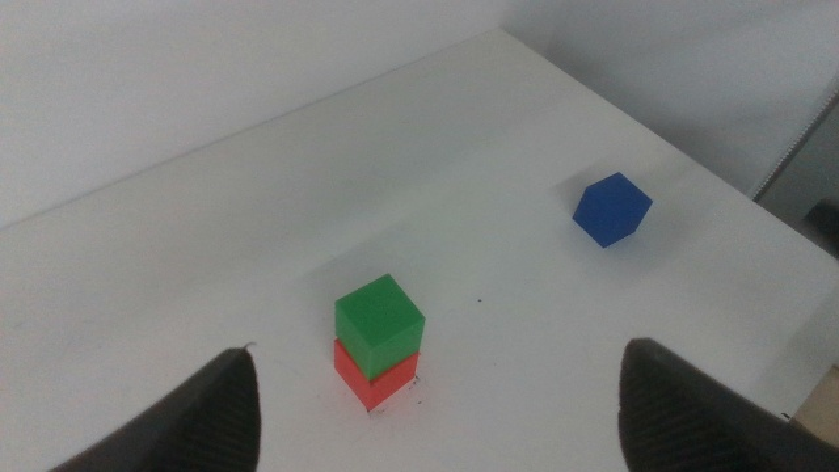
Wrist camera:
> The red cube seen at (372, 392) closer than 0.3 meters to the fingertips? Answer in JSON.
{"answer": false}
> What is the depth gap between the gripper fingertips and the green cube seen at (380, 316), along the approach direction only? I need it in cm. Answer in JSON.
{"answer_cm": 28.6}
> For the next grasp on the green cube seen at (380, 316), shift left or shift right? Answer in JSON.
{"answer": "left"}
